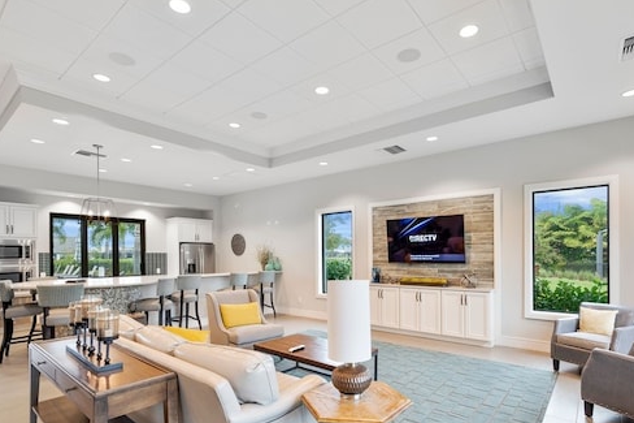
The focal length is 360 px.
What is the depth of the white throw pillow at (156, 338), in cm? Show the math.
Edges: (135, 329), (177, 347)
Actual span ≈ 30.9 cm
Span in pixels = √((177 − 135)² + (347 − 329)²) = 46 px
Distance = focal length × actual span / span in pixels = 360 × 30.9 / 46 = 241.8 cm
